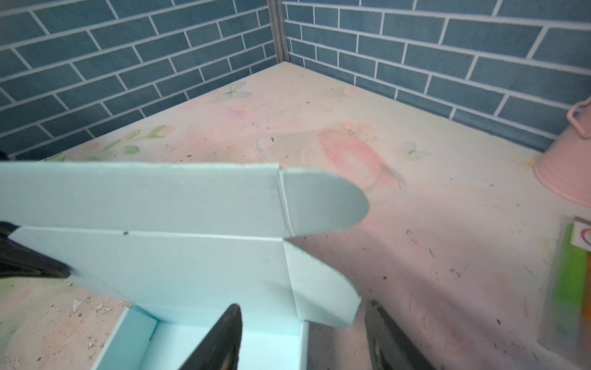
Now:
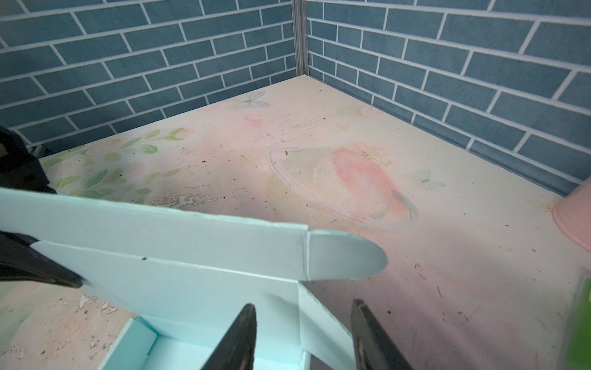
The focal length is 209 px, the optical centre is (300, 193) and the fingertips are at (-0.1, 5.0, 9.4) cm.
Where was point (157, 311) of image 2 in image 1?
[151, 297]
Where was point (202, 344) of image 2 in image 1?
[201, 325]
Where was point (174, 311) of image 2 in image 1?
[168, 296]
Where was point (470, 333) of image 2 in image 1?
[463, 287]
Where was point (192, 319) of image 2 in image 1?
[188, 303]
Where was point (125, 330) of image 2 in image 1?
[121, 324]
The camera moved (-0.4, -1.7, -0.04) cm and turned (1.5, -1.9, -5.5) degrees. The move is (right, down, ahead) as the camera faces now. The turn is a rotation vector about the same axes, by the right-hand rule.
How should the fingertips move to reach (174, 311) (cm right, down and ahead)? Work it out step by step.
In image 1: (168, 296)
Lens distortion: small
Corrected for the turn = (168, 296) rotated by (-1.5, 1.9, 5.5) degrees = (167, 288)
Shift in y = 288 - 311 = -23 px
Pixels from centre = 288 - 193 = 95 px
Depth = (focal length * move down - pixels from centre * move ahead) / shift = (209 * (-1.7) - 95 * (-0.04)) / (-23) = (-355.3 - (-3.8)) / (-23) = -351.5 / (-23) = 15.3 cm
Right of the camera ~ -9.3 cm
Down from the camera ~ 8.1 cm
Offset = (right, down, depth) - fingertips = (-9.3, 8.1, 15.3) - (-0.1, 5.0, 9.4) = (-9.2, 3.1, 5.9) cm
Between the fingers? no
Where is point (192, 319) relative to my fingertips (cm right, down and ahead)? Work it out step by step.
In image 1: (188, 303)
Lens distortion: small
Corrected for the turn = (188, 303) rotated by (-1.5, 1.9, 5.5) degrees = (185, 297)
Shift in y = 297 - 319 = -22 px
Pixels from centre = 297 - 193 = 104 px
Depth = (focal length * move down - pixels from centre * move ahead) / shift = (209 * (-1.7) - 104 * (-0.04)) / (-22) = (-355.3 - (-4.16)) / (-22) = -351.14 / (-22) = 16.0 cm
Right of the camera ~ -8.3 cm
Down from the camera ~ 9.1 cm
Offset = (right, down, depth) - fingertips = (-8.3, 9.1, 16.0) - (-0.1, 5.0, 9.4) = (-8.2, 4.1, 6.6) cm
Between the fingers? no
